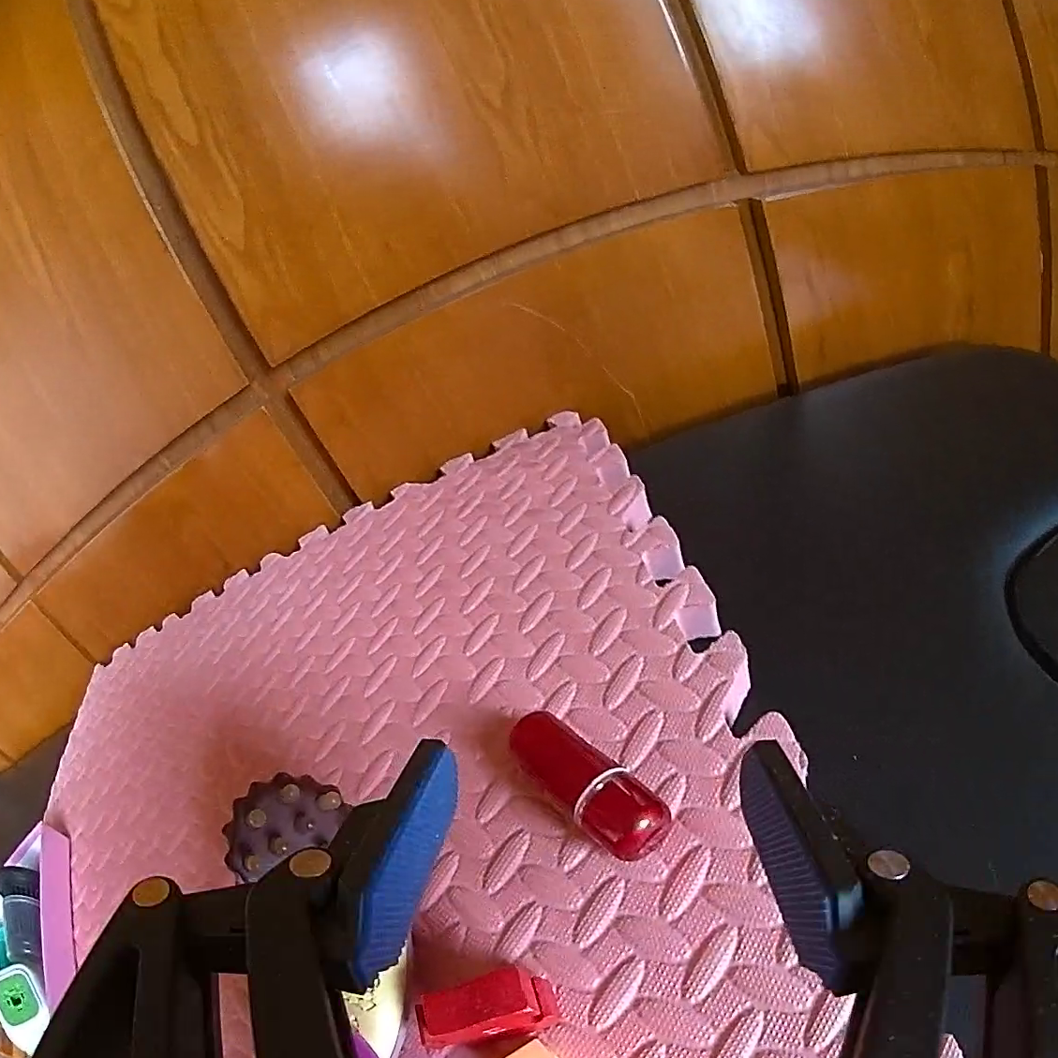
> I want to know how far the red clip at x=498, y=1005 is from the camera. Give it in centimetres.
Around 13.5 centimetres.
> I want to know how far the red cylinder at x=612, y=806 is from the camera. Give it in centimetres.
Around 18.2 centimetres.
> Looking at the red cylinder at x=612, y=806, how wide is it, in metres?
Around 0.024 metres.
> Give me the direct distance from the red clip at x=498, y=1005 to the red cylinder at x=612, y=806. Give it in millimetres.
Around 76 millimetres.
